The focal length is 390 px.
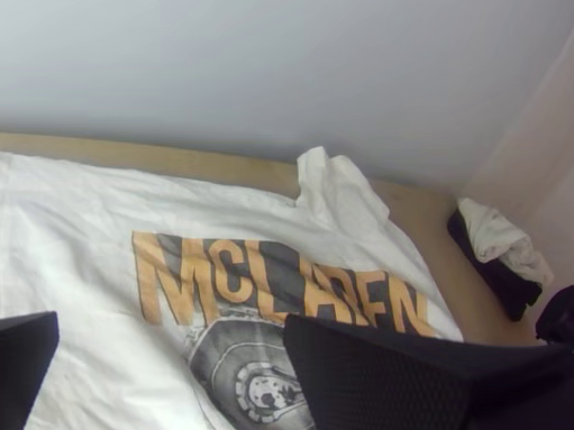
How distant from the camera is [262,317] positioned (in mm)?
381

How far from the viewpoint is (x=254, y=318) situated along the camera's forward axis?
0.375 m

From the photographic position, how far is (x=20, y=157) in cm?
34.4

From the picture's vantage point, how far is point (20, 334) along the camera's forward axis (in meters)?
0.069

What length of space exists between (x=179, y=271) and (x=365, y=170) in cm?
62.3

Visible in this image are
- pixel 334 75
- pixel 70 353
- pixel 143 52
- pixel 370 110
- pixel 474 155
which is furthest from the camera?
pixel 474 155

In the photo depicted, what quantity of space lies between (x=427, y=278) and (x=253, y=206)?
28.2cm

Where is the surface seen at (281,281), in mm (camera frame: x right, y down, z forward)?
(-5, 72, 424)

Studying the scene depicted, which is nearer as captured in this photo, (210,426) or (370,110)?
(210,426)

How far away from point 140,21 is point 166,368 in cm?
43.1

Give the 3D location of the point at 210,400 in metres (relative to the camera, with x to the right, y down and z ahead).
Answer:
(-0.056, 0.154, 0.292)

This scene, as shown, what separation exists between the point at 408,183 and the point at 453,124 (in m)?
0.205

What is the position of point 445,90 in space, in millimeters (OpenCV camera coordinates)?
(380, -276, 809)

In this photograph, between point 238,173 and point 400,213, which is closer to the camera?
point 238,173

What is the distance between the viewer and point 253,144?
0.701 metres

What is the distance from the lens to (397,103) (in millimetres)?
776

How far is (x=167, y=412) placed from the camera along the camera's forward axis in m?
0.261

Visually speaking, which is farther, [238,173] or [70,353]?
[238,173]

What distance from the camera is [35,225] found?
1.017 ft

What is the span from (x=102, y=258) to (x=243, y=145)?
0.411 m

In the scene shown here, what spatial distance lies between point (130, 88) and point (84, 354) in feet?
1.312

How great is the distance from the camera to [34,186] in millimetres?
334

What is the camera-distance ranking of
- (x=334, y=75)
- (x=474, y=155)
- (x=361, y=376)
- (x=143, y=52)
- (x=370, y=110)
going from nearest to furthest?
1. (x=361, y=376)
2. (x=143, y=52)
3. (x=334, y=75)
4. (x=370, y=110)
5. (x=474, y=155)
